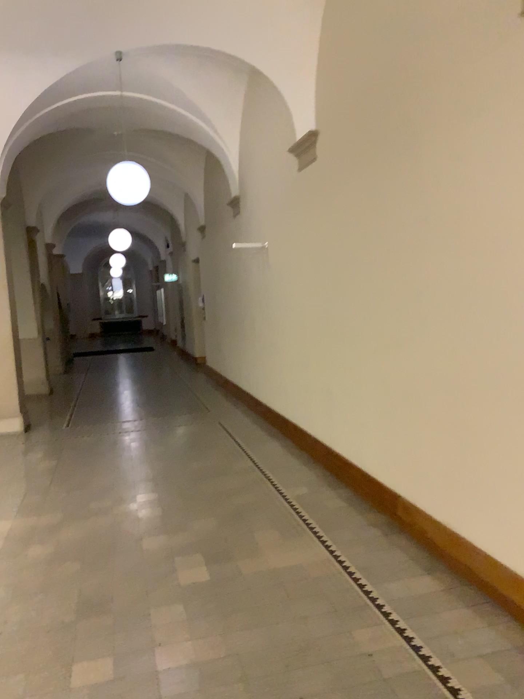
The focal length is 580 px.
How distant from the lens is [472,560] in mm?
3381

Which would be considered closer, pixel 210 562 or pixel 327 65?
pixel 210 562

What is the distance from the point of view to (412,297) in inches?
156

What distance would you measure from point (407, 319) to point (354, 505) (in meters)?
1.74

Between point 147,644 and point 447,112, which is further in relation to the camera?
point 447,112

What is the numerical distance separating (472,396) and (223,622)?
1.89 m

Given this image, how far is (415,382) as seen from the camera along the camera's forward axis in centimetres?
400

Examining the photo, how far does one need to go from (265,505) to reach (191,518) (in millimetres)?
627

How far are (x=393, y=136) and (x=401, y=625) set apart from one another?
10.1 feet

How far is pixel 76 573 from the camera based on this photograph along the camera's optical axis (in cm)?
380

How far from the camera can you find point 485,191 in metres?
3.11

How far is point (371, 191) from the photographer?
173 inches

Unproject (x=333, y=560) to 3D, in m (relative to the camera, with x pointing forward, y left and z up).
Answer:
(3.80, -0.47, -1.43)

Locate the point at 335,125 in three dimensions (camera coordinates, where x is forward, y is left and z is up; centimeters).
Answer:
(486, -63, 181)

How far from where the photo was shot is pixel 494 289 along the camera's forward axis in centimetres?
312

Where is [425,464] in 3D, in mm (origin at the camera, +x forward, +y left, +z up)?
(3928, -1120, -830)

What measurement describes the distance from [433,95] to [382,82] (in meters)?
0.75

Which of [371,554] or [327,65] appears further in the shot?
[327,65]

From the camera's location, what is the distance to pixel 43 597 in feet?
11.5

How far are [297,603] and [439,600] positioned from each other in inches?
31.2

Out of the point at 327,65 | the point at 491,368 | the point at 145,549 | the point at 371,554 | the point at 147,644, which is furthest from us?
the point at 327,65

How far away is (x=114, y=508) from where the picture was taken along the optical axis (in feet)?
16.1

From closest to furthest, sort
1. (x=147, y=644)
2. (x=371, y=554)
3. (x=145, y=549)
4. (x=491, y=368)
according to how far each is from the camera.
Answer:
(x=147, y=644)
(x=491, y=368)
(x=371, y=554)
(x=145, y=549)
